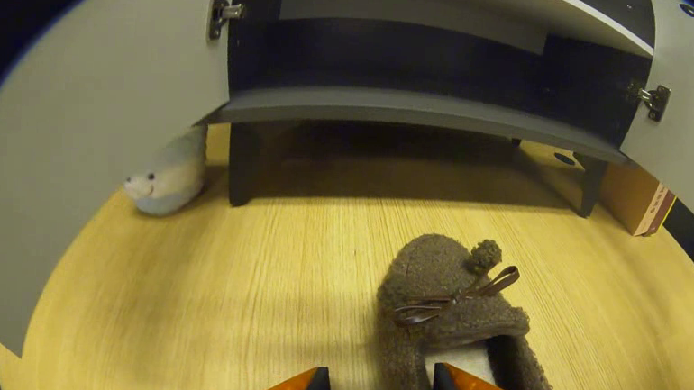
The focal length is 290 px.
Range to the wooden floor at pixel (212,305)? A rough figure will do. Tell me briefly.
About 0.21 m.
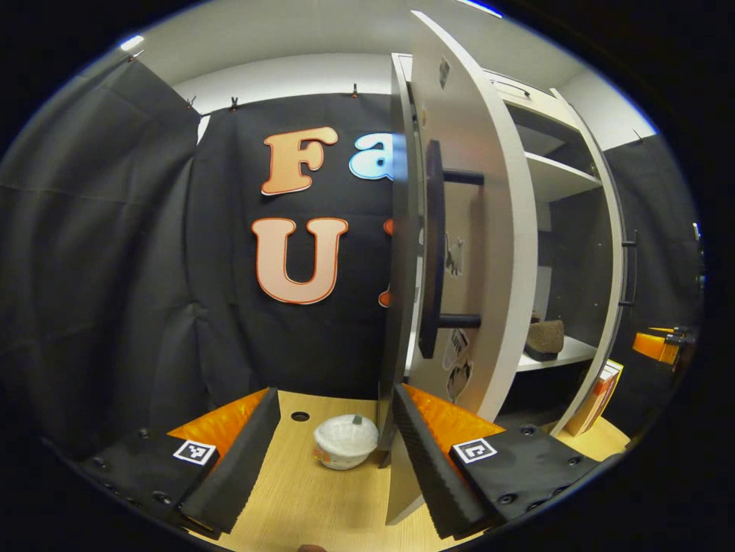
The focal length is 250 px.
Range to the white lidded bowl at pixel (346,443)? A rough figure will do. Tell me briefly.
About 0.37 m.
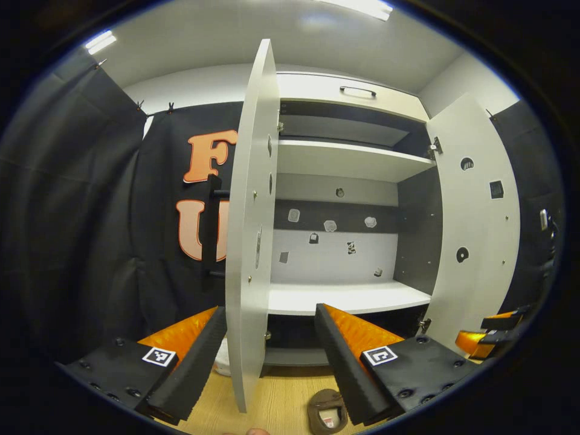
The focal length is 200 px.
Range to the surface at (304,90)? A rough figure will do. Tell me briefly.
About 0.45 m.
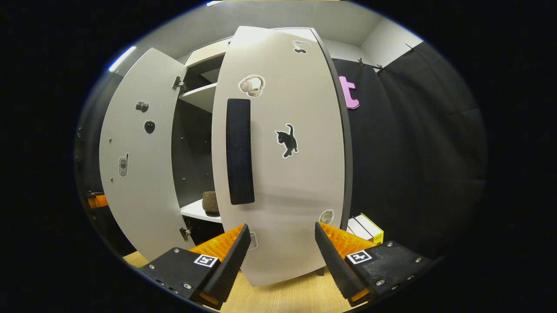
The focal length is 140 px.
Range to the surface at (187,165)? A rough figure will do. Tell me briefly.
About 0.45 m.
